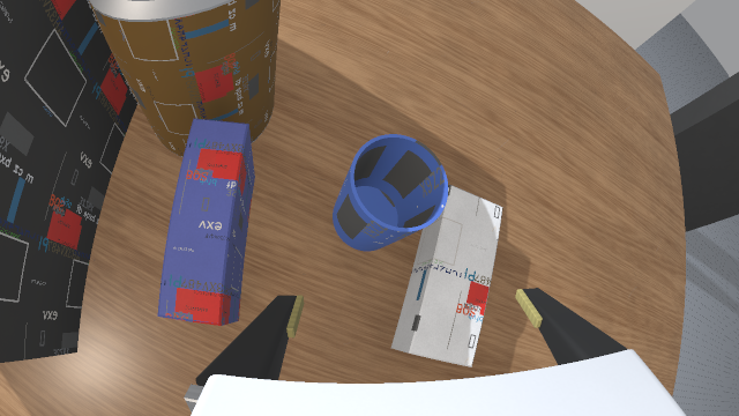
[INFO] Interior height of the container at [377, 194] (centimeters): 5
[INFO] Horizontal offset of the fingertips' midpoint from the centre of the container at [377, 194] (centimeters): 5
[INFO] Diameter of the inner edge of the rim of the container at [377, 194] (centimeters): 4
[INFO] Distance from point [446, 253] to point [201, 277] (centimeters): 11
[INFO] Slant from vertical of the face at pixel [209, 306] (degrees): 90
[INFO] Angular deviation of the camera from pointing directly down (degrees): 22
